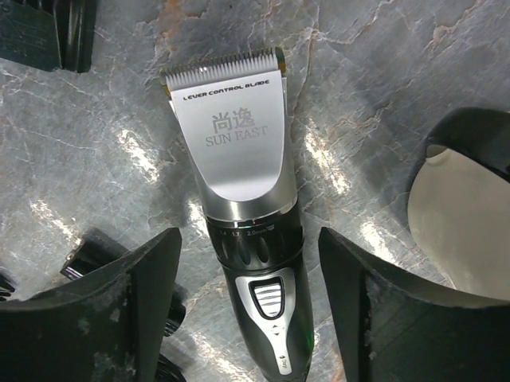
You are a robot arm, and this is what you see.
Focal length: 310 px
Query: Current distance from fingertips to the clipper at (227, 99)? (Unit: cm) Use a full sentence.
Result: Measured at the fingertips, my distance to the clipper at (227, 99) is 6.8 cm.
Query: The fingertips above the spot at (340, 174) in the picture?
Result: No.
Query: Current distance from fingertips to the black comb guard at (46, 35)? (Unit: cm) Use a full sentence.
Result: Measured at the fingertips, my distance to the black comb guard at (46, 35) is 11.3 cm.
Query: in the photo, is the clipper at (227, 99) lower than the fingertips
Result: No.
